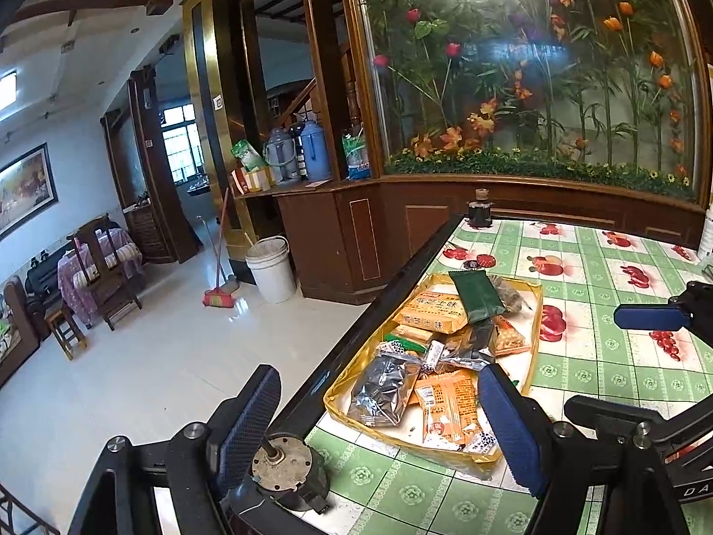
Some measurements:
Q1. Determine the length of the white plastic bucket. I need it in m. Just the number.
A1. 0.455

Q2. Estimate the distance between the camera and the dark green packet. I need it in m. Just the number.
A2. 0.360

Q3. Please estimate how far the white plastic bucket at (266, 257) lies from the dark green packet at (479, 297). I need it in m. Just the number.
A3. 1.760

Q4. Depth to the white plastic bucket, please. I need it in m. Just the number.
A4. 1.885

